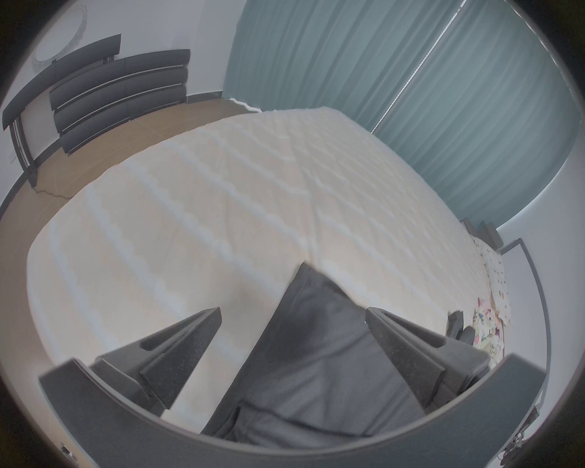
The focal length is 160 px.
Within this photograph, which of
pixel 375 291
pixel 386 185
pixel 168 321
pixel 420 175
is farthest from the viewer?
pixel 420 175

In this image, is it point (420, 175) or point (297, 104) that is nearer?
point (420, 175)

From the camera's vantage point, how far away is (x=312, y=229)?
0.232m

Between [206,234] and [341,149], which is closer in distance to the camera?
[206,234]

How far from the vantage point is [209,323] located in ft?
0.248

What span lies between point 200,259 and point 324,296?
14.3cm

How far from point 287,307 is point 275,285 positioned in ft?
0.091

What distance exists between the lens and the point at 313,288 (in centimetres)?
17.1

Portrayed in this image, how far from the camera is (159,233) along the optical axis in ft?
0.485

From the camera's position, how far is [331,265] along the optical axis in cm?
21.2

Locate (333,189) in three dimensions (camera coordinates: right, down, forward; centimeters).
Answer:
(8.6, -9.2, 31.3)

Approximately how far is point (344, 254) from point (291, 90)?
1685 mm

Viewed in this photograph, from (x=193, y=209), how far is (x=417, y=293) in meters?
0.412

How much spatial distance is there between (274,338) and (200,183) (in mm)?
220

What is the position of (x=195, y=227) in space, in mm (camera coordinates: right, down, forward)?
(-114, -8, 170)

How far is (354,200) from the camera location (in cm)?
31.9

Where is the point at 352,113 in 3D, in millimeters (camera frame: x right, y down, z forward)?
(517, -1023, 1091)

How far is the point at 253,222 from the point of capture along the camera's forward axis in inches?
8.07

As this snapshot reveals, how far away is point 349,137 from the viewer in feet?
1.922

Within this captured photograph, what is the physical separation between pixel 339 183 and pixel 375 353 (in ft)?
1.049

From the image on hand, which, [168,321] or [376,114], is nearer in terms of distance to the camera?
[168,321]

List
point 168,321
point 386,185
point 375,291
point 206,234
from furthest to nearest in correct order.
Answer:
point 386,185 > point 375,291 > point 206,234 > point 168,321

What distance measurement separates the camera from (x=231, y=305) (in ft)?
0.471
